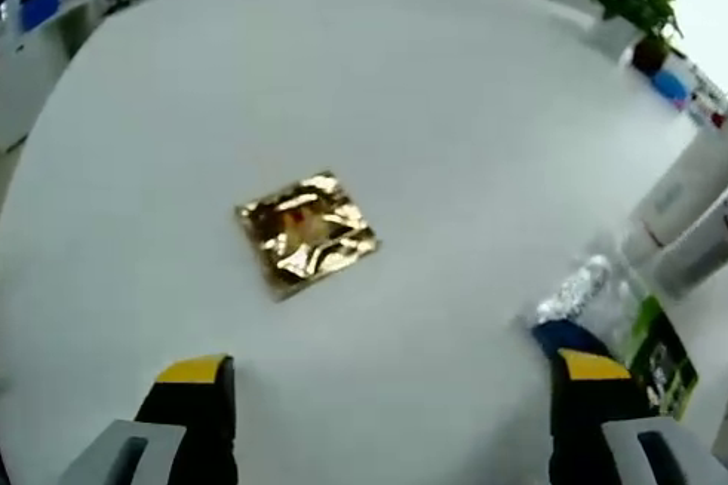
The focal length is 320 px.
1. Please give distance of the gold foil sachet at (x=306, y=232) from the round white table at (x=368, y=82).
164 mm
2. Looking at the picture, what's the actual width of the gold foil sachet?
61 mm
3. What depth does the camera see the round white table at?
261 mm
